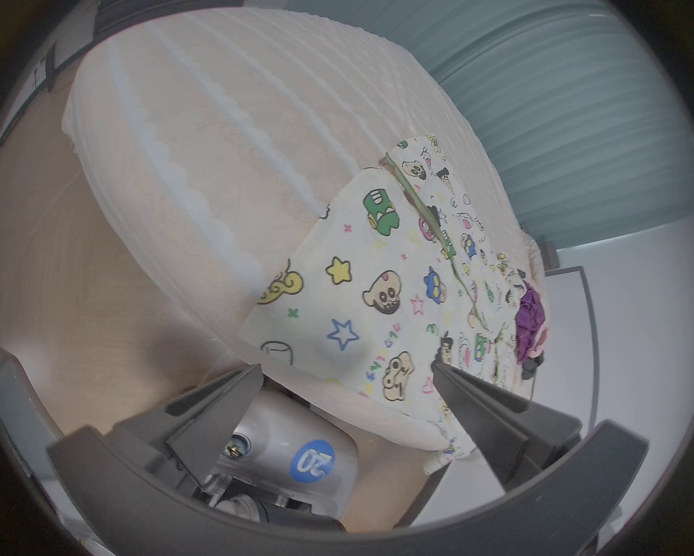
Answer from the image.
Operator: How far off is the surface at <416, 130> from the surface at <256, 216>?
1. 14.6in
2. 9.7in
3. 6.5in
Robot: 1.
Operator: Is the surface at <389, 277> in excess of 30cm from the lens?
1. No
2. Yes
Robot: 1.
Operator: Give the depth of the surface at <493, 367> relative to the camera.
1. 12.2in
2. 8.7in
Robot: 1.
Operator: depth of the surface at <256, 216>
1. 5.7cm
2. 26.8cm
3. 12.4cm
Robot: 3.
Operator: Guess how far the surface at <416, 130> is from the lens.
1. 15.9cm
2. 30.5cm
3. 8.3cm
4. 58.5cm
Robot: 2.
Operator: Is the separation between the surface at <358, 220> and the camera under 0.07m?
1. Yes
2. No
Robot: 2.
